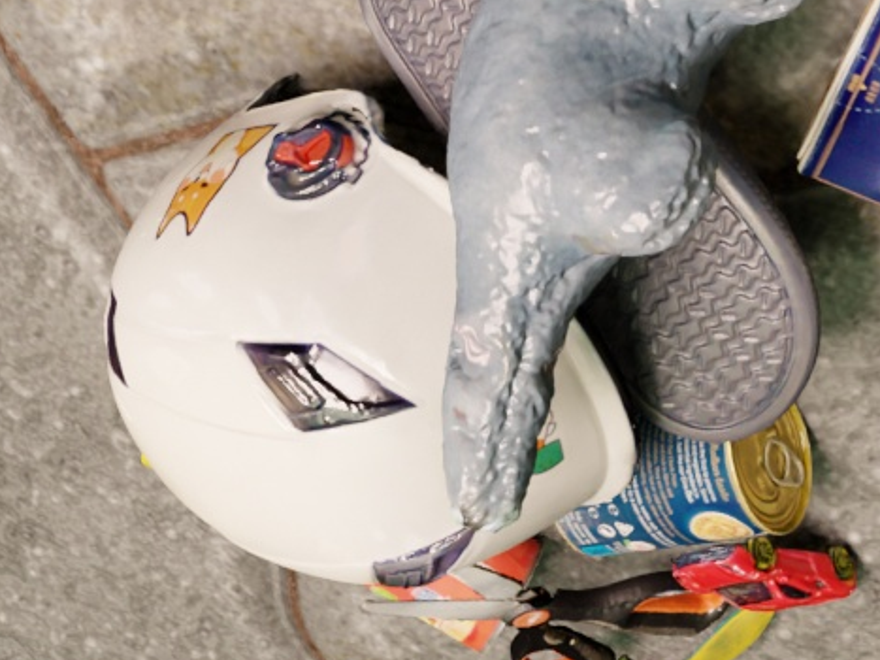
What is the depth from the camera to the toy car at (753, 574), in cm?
86.5
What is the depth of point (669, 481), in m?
0.800
